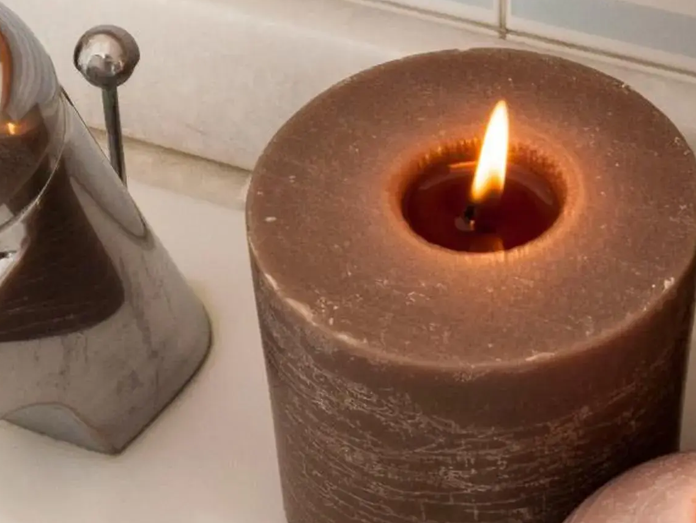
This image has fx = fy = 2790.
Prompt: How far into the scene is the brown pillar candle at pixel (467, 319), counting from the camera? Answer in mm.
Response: about 581 mm

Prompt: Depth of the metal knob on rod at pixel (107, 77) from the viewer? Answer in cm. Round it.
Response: about 67 cm

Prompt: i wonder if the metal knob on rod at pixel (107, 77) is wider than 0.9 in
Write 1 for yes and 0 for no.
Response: 0

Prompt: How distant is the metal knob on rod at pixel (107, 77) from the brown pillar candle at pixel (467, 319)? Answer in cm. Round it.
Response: about 13 cm

